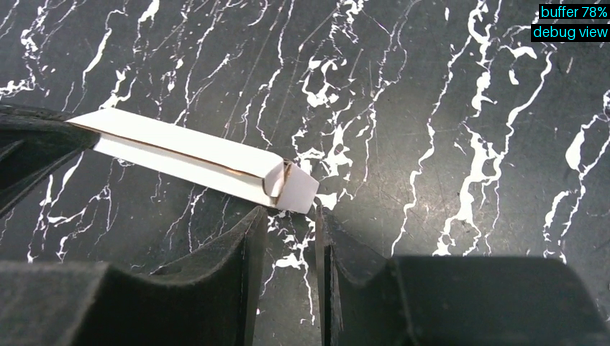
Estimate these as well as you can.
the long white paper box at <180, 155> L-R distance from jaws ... 5.9 cm left
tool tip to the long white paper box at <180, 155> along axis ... 3.4 cm
